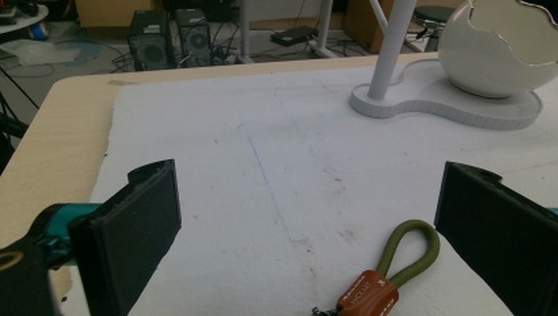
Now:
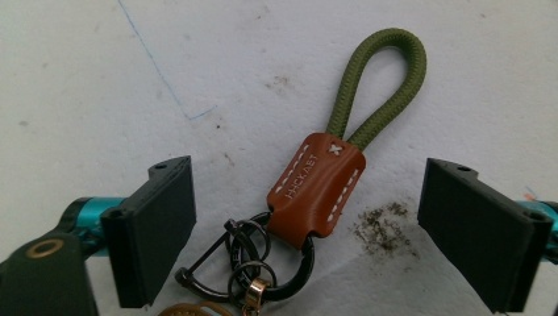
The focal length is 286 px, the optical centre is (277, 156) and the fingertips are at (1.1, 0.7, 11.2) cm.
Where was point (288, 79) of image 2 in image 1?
[353, 234]
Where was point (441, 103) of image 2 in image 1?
[449, 274]
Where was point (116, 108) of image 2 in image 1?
[249, 223]
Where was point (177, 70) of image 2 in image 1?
[287, 210]
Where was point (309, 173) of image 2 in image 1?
[366, 292]
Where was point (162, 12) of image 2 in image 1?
[283, 174]
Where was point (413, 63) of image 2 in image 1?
[431, 244]
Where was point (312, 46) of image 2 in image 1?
[369, 217]
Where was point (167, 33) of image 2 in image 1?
[284, 187]
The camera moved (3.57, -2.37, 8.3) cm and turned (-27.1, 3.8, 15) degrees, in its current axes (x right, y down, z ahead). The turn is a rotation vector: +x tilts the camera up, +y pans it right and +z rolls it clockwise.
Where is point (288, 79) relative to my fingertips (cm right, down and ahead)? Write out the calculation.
Same point in image 1: (353, 234)
Lens distortion: small
Corrected for the turn = (353, 234) rotated by (27.1, -3.8, -15) degrees = (332, 78)
Disparity in x = 332 − 288 = 44 px
Pixels from centre = 332 − 277 = 55 px
Depth = (focal length × move right − pixels from centre × move ahead) / disparity = (286 × 3.57 − 55 × 8.3) / 44 = (1021.02 − 456.5) / 44 = 564.52 / 44 = 12.8 cm
Right of the camera = (x − centre x) × depth / focal length = (288 − 277) × 12.8 / 286 = 0.5 cm
Down from the camera = (y − centre y) × depth / focal length = (79 − 156) × 12.8 / 286 = -3.4 cm
Offset = (right, down, depth) − fingertips = (0.5, -3.4, 12.8) − (1.1, 0.7, 11.2) = (-0.6, -4.1, 1.6) cm
Between the fingers? no
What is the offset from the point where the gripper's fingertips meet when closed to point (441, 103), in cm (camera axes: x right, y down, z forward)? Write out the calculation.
Same point in image 1: (449, 274)
Lens distortion: small, but the point shifts too little to triangulate reliably
Estimated depth ≈ 11.9 cm
Right of the camera = (x − centre x) × depth / focal length = (441 − 277) × 11.9 / 286 = 6.8 cm
Down from the camera = (y − centre y) × depth / focal length = (103 − 156) × 11.9 / 286 = -2.2 cm
Offset = (right, down, depth) − fingertips = (6.8, -2.2, 11.9) − (1.1, 0.7, 11.2) = (5.7, -2.9, 0.7) cm
Between the fingers? no
